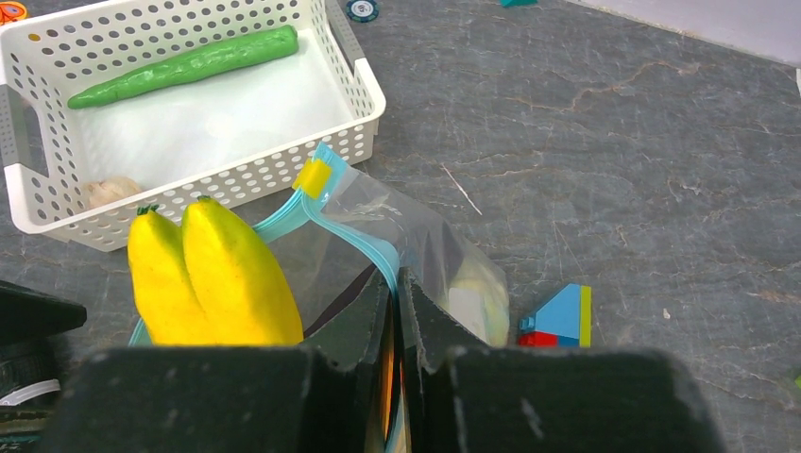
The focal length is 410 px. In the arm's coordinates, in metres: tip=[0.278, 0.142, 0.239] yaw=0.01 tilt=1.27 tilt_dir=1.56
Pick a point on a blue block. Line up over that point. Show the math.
Blue block: at (560, 311)
Spot straight below the gripper: (394, 273)
Offset right in the picture ≈ 0.153 m
Offset up in the picture ≈ 0.024 m, ignoring height (the point only appears below the landing spot because of the viewpoint)
Picture right, in the arm's axes = (cos(yaw), sin(yaw)) = (cos(0.01), sin(0.01)) = (1.000, 0.010)
Picture up, in the arm's axes = (-sin(yaw), cos(yaw)) = (-0.010, 1.000)
Move = offset right × picture right + offset up × picture up = 0.153 × (1.000, 0.010) + 0.024 × (-0.010, 1.000) = (0.153, 0.026) m
Goal = tip + move = (0.278, 0.142) + (0.153, 0.026) = (0.431, 0.168) m
Distance to move = √(0.153² + 0.026²) = 0.155 m
Lined up before the move (within 0.02 m)? 0.155 ≥ 0.02, so no
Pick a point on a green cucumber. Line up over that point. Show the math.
Green cucumber: at (251, 49)
Spot straight below the gripper: (394, 273)
Offset right in the picture ≈ -0.143 m
Offset up in the picture ≈ 0.298 m
Picture right, in the arm's axes = (cos(yaw), sin(yaw)) = (cos(0.01), sin(0.01)) = (1.000, 0.010)
Picture up, in the arm's axes = (-sin(yaw), cos(yaw)) = (-0.010, 1.000)
Move = offset right × picture right + offset up × picture up = -0.143 × (1.000, 0.010) + 0.298 × (-0.010, 1.000) = (-0.146, 0.297) m
Goal = tip + move = (0.278, 0.142) + (-0.146, 0.297) = (0.132, 0.439) m
Distance to move = √((-0.146)² + 0.297²) = 0.331 m
Lined up before the move (within 0.02 m)? 0.331 ≥ 0.02, so no
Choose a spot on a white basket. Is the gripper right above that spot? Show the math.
White basket: at (74, 47)
Spot straight below the gripper: (394, 273)
Offset right in the picture ≈ -0.299 m
Offset up in the picture ≈ 0.265 m
Picture right, in the arm's axes = (cos(yaw), sin(yaw)) = (cos(0.01), sin(0.01)) = (1.000, 0.010)
Picture up, in the arm's axes = (-sin(yaw), cos(yaw)) = (-0.010, 1.000)
Move = offset right × picture right + offset up × picture up = -0.299 × (1.000, 0.010) + 0.265 × (-0.010, 1.000) = (-0.302, 0.262) m
Goal = tip + move = (0.278, 0.142) + (-0.302, 0.262) = (-0.024, 0.404) m
Distance to move = √((-0.302)² + 0.262²) = 0.400 m
Lined up (within 0.02 m)? 0.400 ≥ 0.02, so no
